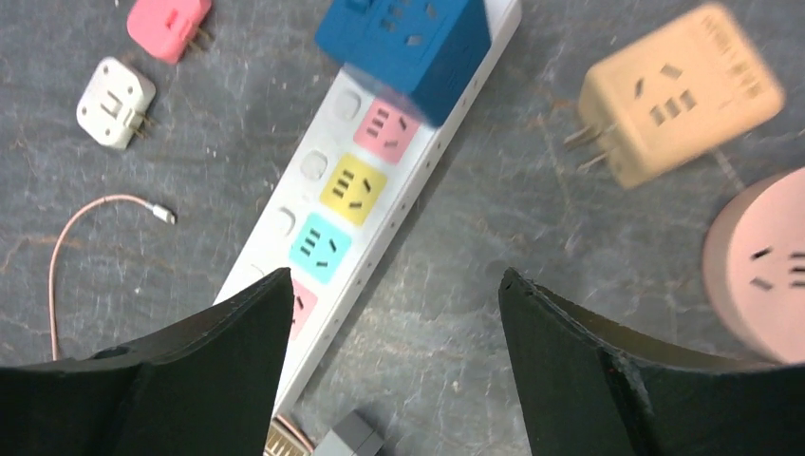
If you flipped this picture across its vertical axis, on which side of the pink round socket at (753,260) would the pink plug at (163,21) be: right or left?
right

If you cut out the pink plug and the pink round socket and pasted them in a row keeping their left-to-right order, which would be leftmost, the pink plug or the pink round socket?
the pink plug

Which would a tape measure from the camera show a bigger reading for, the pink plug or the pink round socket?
the pink plug

